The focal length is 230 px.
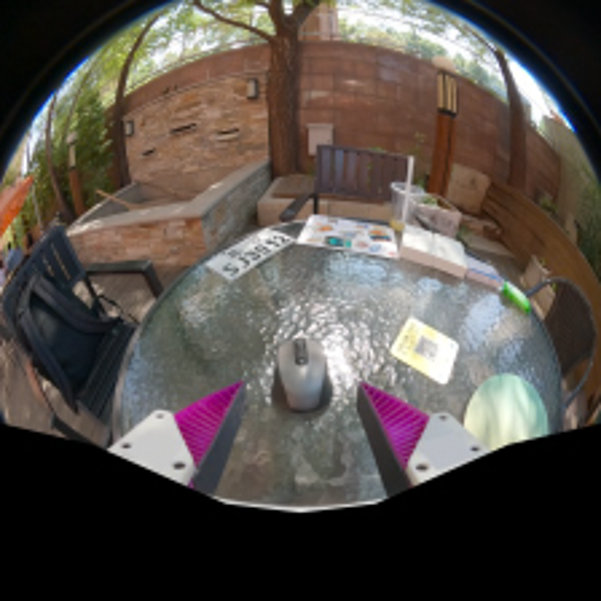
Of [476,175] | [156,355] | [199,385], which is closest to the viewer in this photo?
[199,385]

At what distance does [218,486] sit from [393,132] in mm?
3580

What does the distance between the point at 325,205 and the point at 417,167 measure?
75.27 inches

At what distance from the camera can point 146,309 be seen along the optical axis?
4.481 ft

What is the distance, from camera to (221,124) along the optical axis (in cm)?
238.1

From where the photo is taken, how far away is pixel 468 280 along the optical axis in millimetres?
392

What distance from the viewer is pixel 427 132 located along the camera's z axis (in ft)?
7.377

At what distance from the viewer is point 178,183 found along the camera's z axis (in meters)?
3.020

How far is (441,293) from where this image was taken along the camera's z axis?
36.1 cm

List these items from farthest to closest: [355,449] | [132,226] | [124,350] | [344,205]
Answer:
[344,205] > [132,226] > [124,350] > [355,449]

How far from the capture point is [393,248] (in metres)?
0.463

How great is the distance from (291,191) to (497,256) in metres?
2.497

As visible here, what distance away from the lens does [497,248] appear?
2.144 meters

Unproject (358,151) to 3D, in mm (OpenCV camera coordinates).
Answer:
(278, -720, 951)

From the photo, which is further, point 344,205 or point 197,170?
point 197,170

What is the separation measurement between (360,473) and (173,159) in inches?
159.14

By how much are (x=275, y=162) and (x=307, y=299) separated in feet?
9.726

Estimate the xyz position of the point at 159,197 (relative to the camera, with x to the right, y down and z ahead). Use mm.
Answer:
(-2421, -1757, 3195)

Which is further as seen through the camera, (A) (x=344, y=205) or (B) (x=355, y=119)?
(B) (x=355, y=119)

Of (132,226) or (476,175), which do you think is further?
(476,175)

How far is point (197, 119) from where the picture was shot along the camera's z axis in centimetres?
229.8

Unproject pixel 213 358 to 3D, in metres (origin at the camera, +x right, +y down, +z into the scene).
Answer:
(-0.110, 0.073, 0.274)

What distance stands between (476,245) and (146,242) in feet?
11.125
